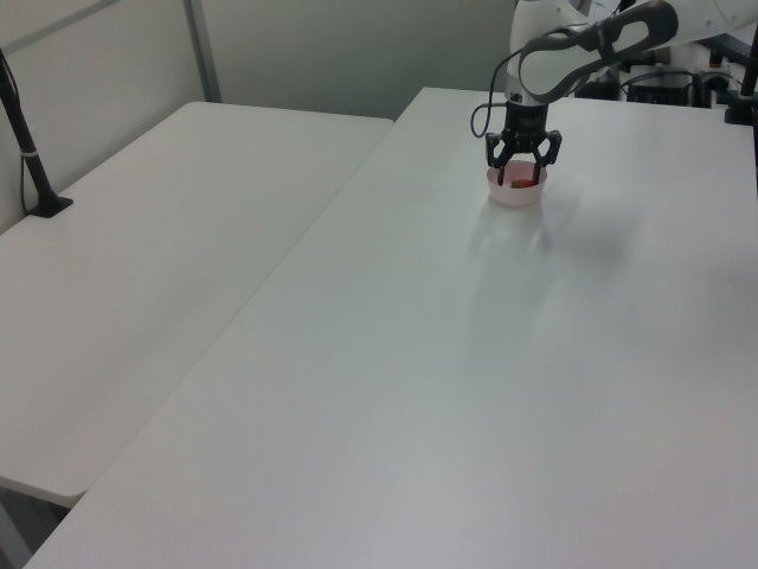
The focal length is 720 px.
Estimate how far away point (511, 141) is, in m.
1.34
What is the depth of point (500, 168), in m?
1.38
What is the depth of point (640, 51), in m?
1.02
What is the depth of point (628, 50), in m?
1.03
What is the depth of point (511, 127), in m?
1.32
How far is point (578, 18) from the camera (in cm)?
116.5
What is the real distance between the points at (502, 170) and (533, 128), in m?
0.11
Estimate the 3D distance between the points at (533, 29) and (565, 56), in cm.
13.3
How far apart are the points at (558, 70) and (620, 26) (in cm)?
10.9
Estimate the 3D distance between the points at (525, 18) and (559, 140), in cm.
25.0
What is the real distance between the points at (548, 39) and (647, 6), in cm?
16.0
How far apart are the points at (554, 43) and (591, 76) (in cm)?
10.1
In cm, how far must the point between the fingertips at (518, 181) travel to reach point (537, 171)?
4.4
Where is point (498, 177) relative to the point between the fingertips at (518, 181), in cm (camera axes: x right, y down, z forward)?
-4.2, -0.7, -1.7
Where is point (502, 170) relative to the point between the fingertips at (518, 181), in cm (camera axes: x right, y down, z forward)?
-3.5, -1.8, -3.1
